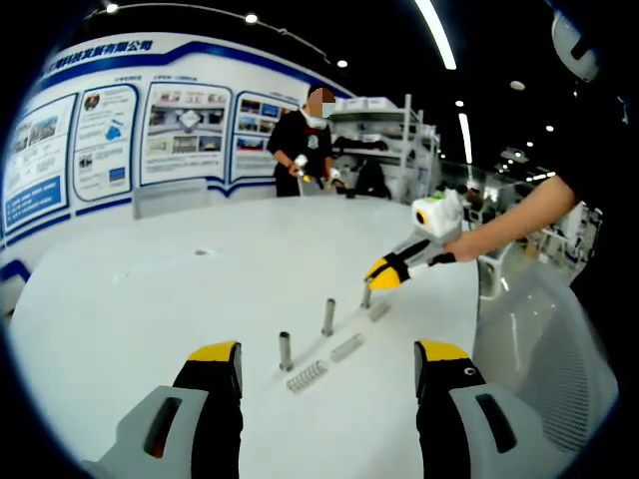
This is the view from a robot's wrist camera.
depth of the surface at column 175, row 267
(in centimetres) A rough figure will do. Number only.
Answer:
39
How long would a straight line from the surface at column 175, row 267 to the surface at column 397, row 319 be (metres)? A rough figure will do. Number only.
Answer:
0.47
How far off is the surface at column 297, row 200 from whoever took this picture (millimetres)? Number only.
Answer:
1332
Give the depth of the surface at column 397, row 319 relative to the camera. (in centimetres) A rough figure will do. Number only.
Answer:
32
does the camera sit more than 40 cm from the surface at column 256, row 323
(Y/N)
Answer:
N
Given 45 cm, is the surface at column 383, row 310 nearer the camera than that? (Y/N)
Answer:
Y
